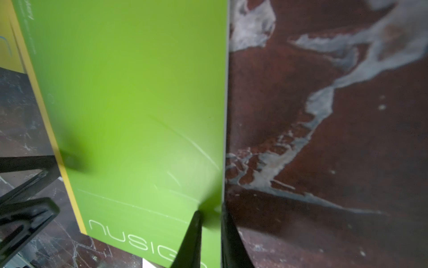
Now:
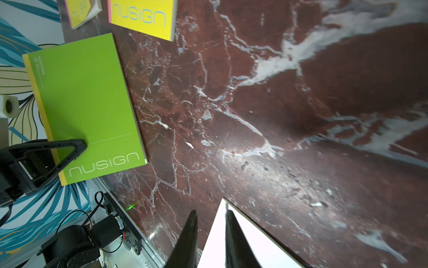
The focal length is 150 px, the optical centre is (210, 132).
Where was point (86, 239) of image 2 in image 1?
out of view
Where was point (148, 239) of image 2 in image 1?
out of view
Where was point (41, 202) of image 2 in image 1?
out of view
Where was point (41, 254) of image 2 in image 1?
out of view
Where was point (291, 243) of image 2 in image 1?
out of view
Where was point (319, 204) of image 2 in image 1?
hidden
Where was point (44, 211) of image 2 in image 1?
out of view
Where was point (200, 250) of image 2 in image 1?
out of view
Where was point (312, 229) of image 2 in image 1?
out of view
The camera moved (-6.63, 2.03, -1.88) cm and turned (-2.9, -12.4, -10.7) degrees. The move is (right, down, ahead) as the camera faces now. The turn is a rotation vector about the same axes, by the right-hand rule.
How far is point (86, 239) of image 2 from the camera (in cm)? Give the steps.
Match in image 1: out of view, so can't triangulate
Depth by eye ~ 35.7 cm
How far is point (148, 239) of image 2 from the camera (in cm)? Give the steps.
Match in image 1: out of view, so can't triangulate
Depth by eye ~ 36.4 cm
